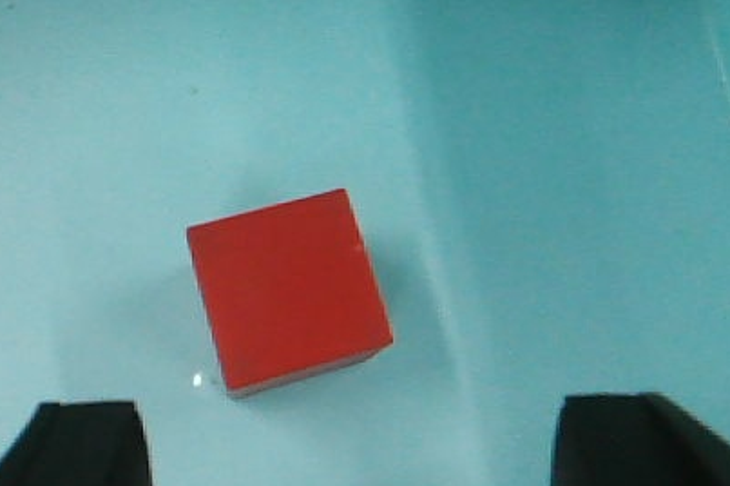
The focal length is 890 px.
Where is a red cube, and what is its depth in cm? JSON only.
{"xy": [296, 311], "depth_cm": 18.8}
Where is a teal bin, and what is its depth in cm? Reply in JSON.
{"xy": [595, 55], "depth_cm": 25.5}
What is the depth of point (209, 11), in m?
0.243
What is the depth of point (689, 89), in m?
0.256
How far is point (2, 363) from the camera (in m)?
0.214
